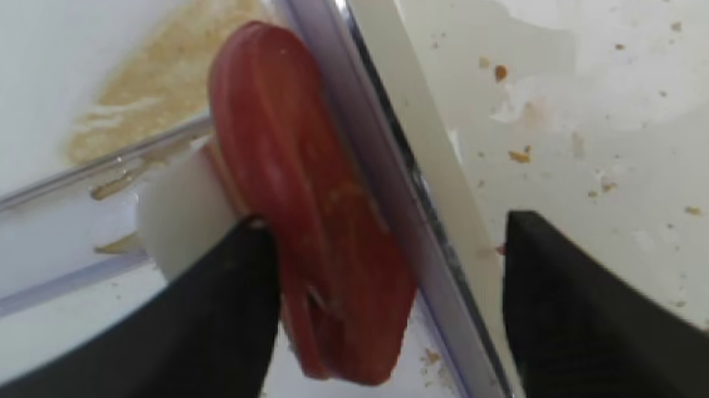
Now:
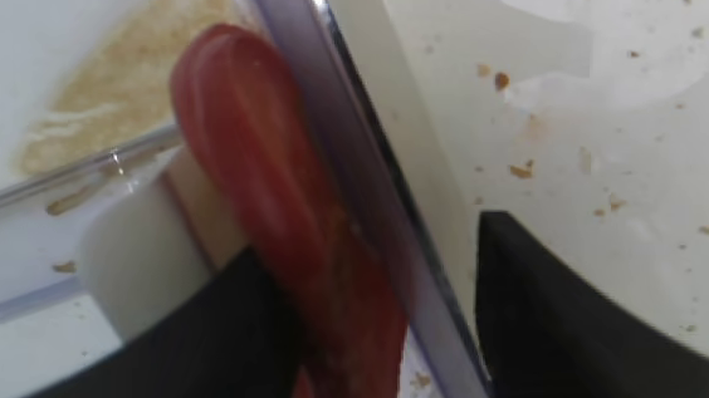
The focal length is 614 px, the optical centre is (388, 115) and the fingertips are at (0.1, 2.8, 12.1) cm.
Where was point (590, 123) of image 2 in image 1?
[581, 111]
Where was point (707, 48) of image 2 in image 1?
[685, 40]
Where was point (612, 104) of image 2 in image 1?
[601, 93]
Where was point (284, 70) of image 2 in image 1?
[309, 58]
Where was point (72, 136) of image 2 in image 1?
[115, 127]
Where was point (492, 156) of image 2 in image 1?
[493, 142]
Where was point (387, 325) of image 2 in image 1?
[391, 290]
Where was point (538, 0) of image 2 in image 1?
out of view
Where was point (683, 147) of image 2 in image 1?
[667, 132]
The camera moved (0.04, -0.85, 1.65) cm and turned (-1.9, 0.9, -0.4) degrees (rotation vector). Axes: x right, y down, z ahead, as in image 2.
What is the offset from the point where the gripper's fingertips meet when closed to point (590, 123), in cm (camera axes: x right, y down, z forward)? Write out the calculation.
Same point in image 1: (581, 111)
Lens distortion: small
Corrected for the turn = (581, 111) rotated by (1.9, -0.9, 0.4) degrees = (571, 92)
Shift in y = 92 - 123 = -31 px
Pixels from centre = 92 - 115 = -23 px
Depth = (focal length · move down - pixels from centre · move ahead) / shift = (614 · (-0.85) - (-23) · 1.65) / (-31) = (-521.9 - (-37.95)) / (-31) = -483.95 / (-31) = 15.6 cm
Right of the camera = (x - centre x) · depth / focal length = (590 - 388) · 15.6 / 614 = 5.1 cm
Down from the camera = (y - centre y) · depth / focal length = (123 - 115) · 15.6 / 614 = 0.2 cm
Offset = (right, down, depth) - fingertips = (5.1, 0.2, 15.6) - (0.1, 2.8, 12.1) = (5.0, -2.6, 3.5) cm
Between the fingers? no
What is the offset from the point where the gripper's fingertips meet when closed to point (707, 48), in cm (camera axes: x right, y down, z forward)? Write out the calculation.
Same point in image 1: (685, 40)
Lens distortion: small
Corrected for the turn = (685, 40) rotated by (1.9, -0.9, 0.4) degrees = (675, 22)
Shift in x = 675 - 707 = -32 px
Pixels from centre = 675 - 388 = 287 px
Depth = (focal length · move right - pixels from centre · move ahead) / shift = (614 · 0.04 - 287 · 1.65) / (-32) = (24.56 - 473.55) / (-32) = -448.99 / (-32) = 14.0 cm
Right of the camera = (x - centre x) · depth / focal length = (707 - 388) · 14.0 / 614 = 7.3 cm
Down from the camera = (y - centre y) · depth / focal length = (48 - 115) · 14.0 / 614 = -1.5 cm
Offset = (right, down, depth) - fingertips = (7.3, -1.5, 14.0) - (0.1, 2.8, 12.1) = (7.2, -4.3, 1.9) cm
Between the fingers? no
